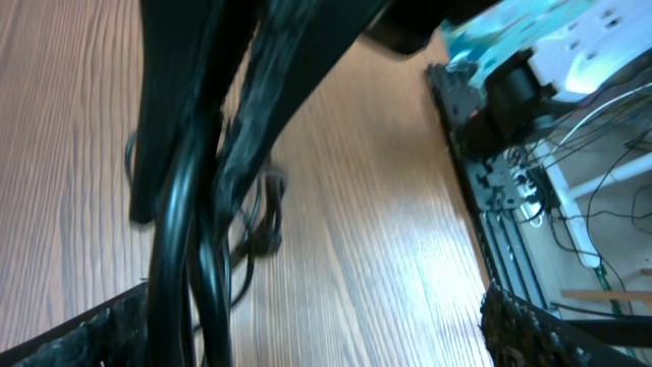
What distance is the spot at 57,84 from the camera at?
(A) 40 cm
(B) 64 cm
A
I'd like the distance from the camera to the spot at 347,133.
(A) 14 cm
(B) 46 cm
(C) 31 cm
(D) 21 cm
B
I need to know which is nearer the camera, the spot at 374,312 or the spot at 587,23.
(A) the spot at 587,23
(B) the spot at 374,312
A
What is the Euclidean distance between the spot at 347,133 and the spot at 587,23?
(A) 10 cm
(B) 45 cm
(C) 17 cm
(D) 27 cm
D
